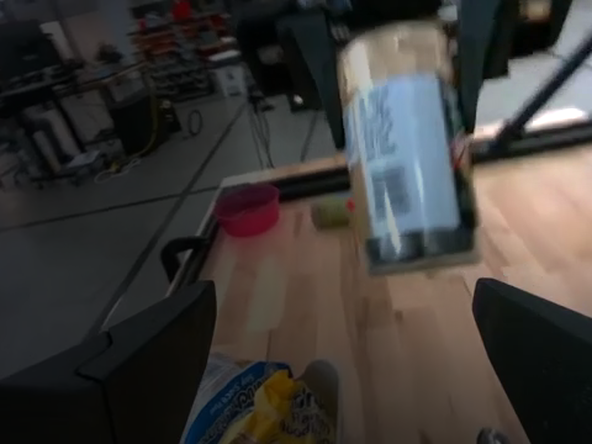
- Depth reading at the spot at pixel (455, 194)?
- 17.3cm
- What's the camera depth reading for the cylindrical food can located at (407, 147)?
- 17.5cm
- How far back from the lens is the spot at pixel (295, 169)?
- 85.0cm
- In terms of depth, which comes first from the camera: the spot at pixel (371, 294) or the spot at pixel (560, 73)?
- The spot at pixel (371, 294)
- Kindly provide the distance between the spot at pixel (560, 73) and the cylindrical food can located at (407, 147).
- 59.8cm
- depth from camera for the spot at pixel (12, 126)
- 373.1cm
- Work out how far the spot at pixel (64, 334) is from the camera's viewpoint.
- 196.2cm
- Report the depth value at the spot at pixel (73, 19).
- 439.3cm
